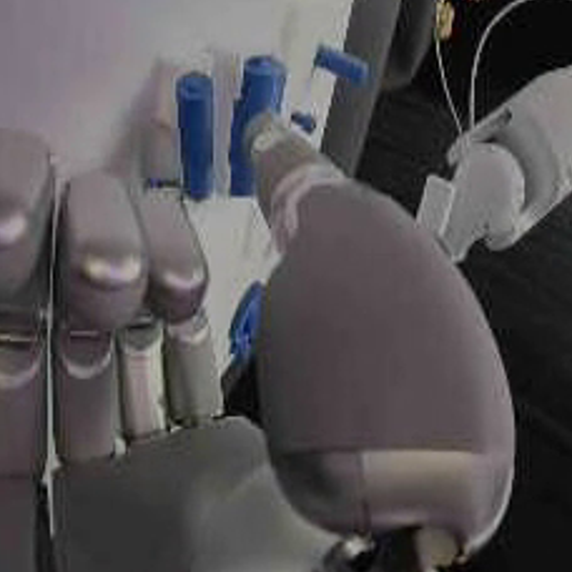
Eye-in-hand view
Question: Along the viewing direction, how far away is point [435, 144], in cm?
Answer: Somewhere near 202cm.

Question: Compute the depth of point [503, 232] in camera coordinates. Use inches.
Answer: Close to 13in.

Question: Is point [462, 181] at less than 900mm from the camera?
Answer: yes

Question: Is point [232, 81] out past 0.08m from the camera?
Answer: yes

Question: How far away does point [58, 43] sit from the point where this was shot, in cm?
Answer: It's 7cm away.

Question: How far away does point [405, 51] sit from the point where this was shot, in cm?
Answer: It's roughly 118cm from the lens.

